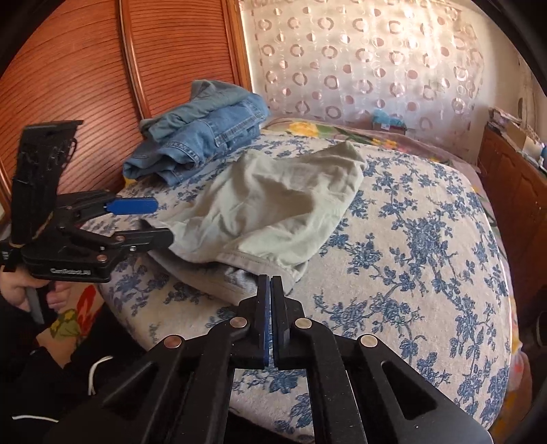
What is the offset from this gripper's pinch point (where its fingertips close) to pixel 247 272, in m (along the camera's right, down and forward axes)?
(-0.015, -0.004, 0.018)

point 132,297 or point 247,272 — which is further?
point 132,297

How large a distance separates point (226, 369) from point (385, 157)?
422 millimetres

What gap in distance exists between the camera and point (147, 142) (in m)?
0.338

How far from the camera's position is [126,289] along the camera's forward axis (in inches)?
7.69

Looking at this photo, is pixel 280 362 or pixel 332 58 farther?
pixel 332 58

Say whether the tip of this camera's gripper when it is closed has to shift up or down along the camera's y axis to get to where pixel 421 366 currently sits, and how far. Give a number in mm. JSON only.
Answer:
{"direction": "down", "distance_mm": 74}

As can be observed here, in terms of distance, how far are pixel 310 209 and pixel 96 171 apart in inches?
35.53

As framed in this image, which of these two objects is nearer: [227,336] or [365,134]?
[227,336]

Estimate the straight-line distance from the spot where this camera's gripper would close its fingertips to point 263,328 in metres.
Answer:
0.050

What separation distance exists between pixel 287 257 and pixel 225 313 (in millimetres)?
73

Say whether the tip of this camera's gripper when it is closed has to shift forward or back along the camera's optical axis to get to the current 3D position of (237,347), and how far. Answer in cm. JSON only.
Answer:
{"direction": "back", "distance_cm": 5.9}

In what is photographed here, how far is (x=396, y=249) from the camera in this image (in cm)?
19.5

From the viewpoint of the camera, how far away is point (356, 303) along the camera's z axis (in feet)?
0.529

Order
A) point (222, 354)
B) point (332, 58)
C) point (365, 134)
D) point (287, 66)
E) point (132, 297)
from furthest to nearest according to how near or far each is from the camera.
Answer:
point (287, 66)
point (332, 58)
point (365, 134)
point (132, 297)
point (222, 354)

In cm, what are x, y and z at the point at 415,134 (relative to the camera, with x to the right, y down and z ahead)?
(139.5, -87.7, 149.0)

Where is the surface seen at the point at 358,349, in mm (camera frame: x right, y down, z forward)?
(33, 44, 62)

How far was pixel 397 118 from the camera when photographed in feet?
4.978

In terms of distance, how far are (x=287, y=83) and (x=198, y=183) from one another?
2.089 meters

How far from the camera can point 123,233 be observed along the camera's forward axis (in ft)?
0.448

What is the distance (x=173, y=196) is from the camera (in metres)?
0.326

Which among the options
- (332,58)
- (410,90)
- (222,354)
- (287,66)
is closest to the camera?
(222,354)

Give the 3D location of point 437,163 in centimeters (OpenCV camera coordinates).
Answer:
(35.6, -13.2, 32.1)

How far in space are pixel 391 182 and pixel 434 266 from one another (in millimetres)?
163

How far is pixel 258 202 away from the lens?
10.41 inches

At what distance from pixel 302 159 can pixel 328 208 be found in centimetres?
16.1

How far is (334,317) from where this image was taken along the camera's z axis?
156 millimetres
